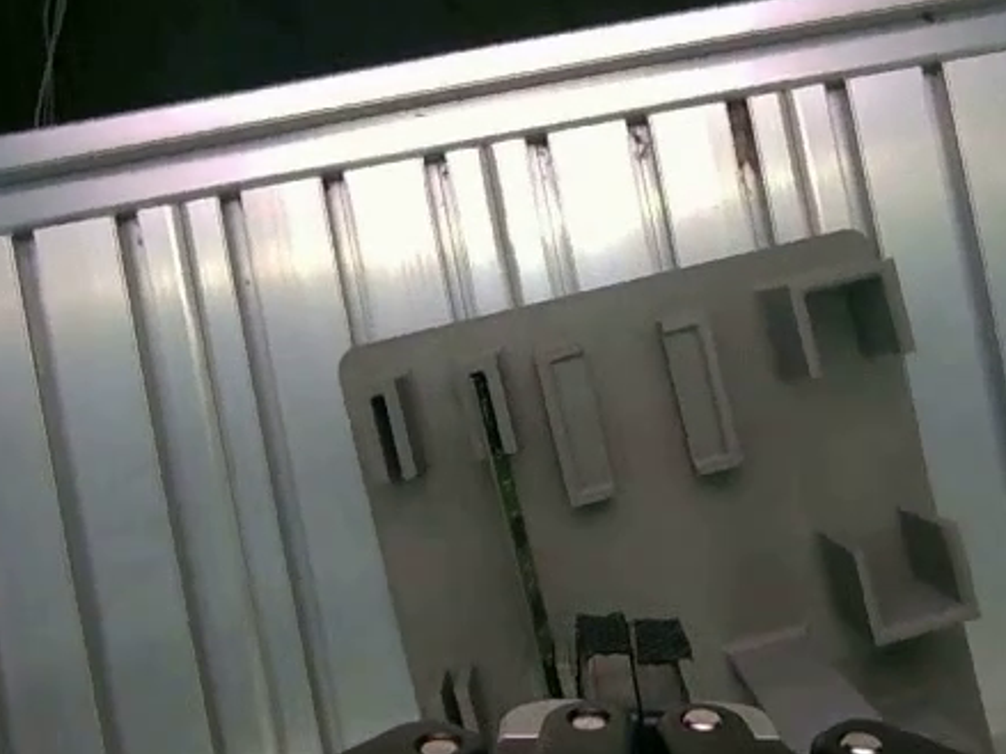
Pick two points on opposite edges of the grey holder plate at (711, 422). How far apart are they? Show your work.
Physical size ≈ 20.4 cm
Opposite edges: (399, 612), (927, 484)
Apparent size = √((927 − 399)² + (612 − 484)²) = 543 px
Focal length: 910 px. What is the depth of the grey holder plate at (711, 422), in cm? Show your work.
Depth = focal length × physical size ÷ apparent size = 910 × 20.4 ÷ 543 = 34.2 cm
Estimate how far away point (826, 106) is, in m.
0.356
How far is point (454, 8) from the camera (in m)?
1.142
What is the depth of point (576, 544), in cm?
33.7
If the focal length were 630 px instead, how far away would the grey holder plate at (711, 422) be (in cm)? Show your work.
Depth = focal length × physical size ÷ apparent size = 630 × 20.4 ÷ 543 = 23.7 cm
